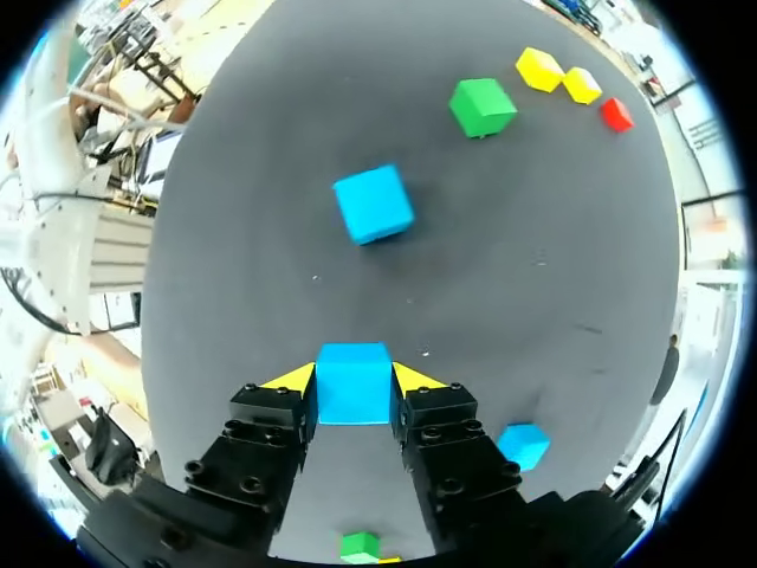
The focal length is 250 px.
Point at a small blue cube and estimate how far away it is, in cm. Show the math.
Pixel: (374, 204)
Edge pixels: (342, 215), (406, 193)
Span in the image = √((406 - 342)² + (215 - 193)²) = 68 px
Physical span ≈ 3.1 cm
Depth = focal length · physical span / span in the image = 250 · 3.1 / 68 = 11.4 cm
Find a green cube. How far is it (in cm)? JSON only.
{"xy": [481, 107], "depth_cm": 11.0}
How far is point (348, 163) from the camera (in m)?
0.14
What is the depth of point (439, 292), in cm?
14.0
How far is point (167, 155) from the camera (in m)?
0.53
